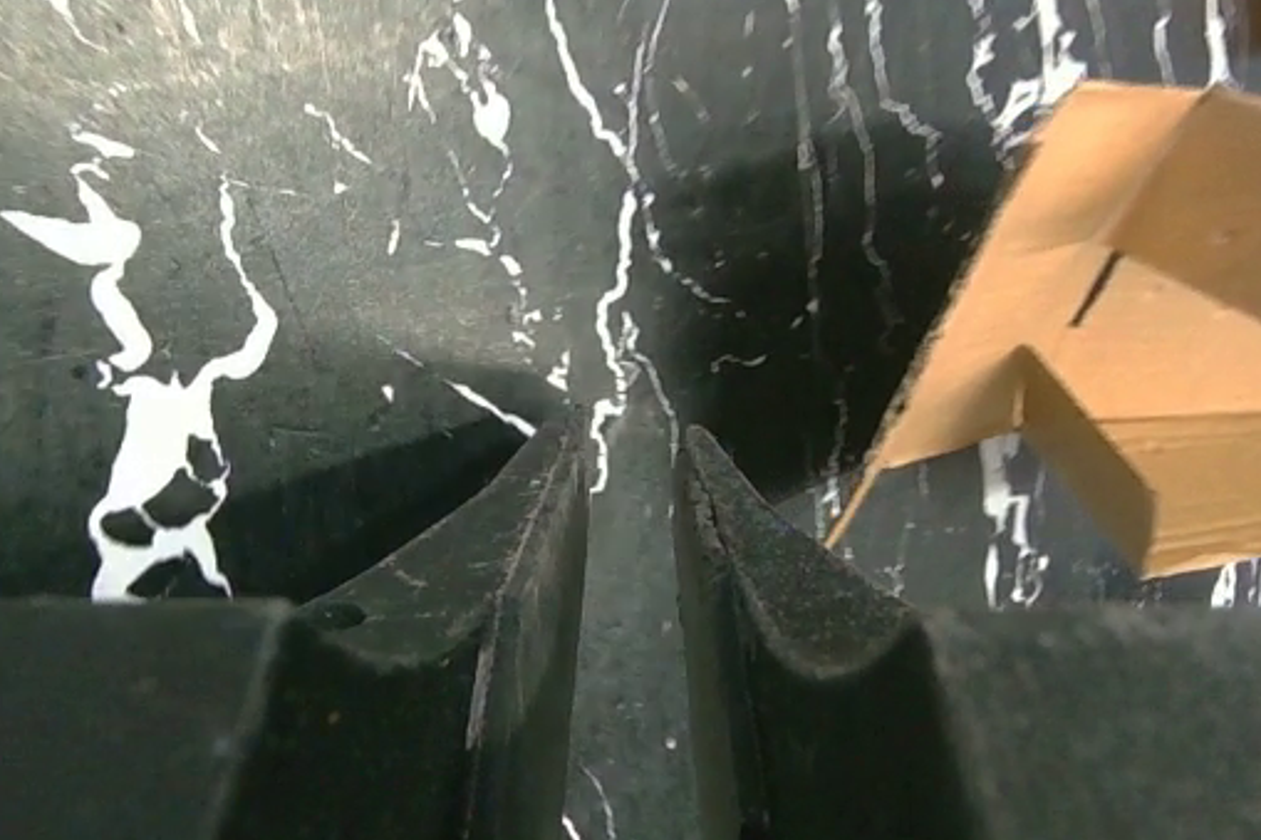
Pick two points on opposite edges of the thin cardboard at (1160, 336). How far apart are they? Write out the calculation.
Real span ≈ 9.8 cm
Edges: (1135, 567), (1187, 89)
Span in the image = √((1187 - 1135)² + (567 - 89)²) = 481 px
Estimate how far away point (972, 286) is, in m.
0.18
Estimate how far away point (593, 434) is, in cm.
16.3
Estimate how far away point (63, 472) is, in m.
0.11
